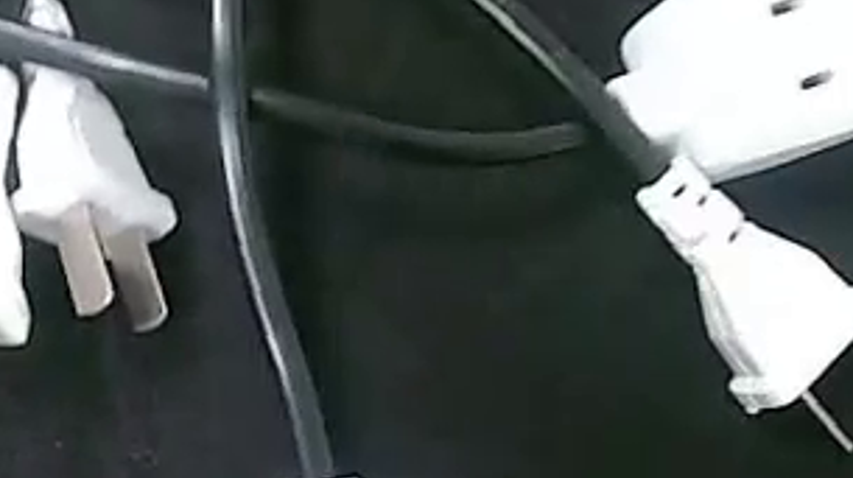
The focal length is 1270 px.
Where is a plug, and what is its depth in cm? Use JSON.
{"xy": [770, 308], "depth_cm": 19.0}
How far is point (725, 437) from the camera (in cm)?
20.3
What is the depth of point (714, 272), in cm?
19.1
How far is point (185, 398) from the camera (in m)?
0.192
